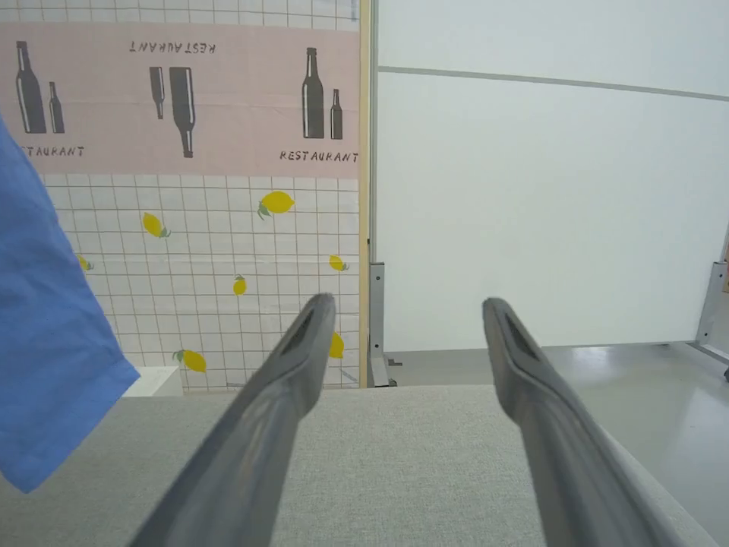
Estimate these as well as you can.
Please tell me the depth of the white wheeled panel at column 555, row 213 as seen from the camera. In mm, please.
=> 1072mm
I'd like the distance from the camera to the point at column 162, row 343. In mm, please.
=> 966mm
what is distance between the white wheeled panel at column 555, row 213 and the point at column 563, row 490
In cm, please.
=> 117cm
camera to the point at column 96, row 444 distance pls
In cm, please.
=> 39cm
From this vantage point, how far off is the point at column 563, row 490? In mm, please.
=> 59mm
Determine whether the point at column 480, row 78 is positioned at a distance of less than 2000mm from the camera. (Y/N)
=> Y
